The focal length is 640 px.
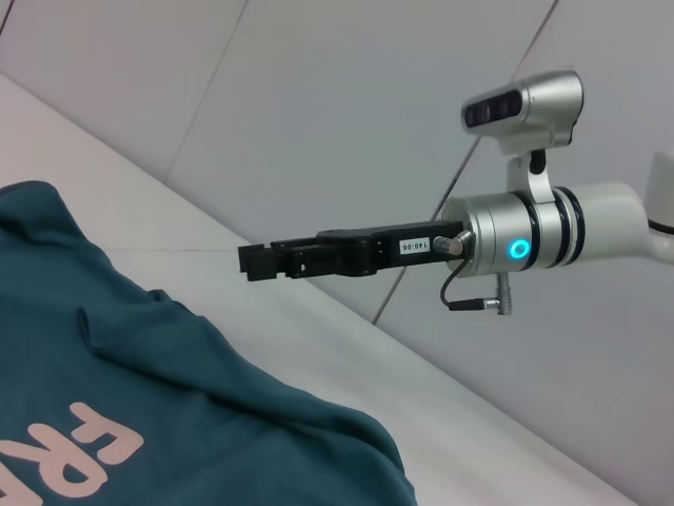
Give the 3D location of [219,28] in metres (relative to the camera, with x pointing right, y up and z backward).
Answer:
(-0.157, 0.326, -0.921)

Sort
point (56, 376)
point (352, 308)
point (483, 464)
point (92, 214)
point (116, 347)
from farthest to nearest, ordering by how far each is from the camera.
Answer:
1. point (352, 308)
2. point (92, 214)
3. point (483, 464)
4. point (116, 347)
5. point (56, 376)

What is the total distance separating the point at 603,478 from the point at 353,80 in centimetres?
56.6

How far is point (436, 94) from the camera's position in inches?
31.56

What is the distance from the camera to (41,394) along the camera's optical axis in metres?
0.353

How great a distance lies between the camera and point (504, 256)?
0.457 m

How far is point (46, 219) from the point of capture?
527mm

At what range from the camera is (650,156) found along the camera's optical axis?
0.712 metres

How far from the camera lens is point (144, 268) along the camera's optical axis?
607 millimetres

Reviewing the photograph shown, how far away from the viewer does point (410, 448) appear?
21.28 inches

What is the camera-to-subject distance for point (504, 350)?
775 mm

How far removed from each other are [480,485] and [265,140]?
54.5 centimetres

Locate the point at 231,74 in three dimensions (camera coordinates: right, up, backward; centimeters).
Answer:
(-14.1, 26.1, -91.6)

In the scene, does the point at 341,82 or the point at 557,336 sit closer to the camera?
the point at 557,336

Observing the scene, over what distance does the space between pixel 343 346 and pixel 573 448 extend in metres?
0.296

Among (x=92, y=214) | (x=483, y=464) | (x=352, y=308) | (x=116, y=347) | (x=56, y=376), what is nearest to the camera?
(x=56, y=376)

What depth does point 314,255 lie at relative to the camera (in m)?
0.463

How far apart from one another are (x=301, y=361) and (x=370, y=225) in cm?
29.3

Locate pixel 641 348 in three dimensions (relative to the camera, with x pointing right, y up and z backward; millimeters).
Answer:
(345, -101, -717)

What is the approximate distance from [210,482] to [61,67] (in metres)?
0.868

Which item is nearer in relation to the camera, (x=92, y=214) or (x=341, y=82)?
(x=92, y=214)

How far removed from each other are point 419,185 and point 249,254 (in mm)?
399
